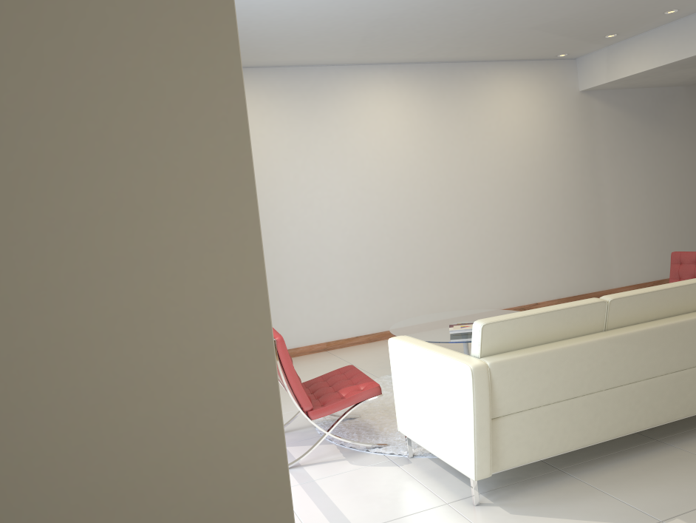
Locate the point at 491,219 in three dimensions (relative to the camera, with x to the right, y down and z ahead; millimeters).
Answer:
(1787, -524, 8093)

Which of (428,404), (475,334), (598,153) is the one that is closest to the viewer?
(475,334)

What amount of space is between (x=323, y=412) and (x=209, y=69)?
128 inches

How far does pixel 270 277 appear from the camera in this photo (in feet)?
23.4

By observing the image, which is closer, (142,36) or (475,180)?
(142,36)

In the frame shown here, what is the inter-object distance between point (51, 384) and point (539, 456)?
285cm

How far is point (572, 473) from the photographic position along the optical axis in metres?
3.55

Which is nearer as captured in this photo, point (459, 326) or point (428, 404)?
point (428, 404)

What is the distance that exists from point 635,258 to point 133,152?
892 cm

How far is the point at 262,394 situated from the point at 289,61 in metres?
6.25

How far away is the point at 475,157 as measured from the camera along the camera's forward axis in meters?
7.99

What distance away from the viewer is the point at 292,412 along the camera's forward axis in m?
5.24

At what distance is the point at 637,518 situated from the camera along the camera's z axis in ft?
9.86

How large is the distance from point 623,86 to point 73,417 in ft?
29.2

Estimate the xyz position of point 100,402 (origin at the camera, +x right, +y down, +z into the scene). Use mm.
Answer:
(-406, 230, 1095)

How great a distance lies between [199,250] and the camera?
3.74ft

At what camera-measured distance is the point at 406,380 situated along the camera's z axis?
382 cm

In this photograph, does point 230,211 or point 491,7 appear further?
point 491,7

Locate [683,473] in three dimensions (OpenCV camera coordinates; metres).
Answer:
(1.72, 1.09, 3.39)

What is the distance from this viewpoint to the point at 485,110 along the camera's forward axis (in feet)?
26.3

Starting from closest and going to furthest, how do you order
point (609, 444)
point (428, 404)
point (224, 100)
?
point (224, 100) < point (428, 404) < point (609, 444)

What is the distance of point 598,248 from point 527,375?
603 centimetres

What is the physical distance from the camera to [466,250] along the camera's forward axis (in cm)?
799
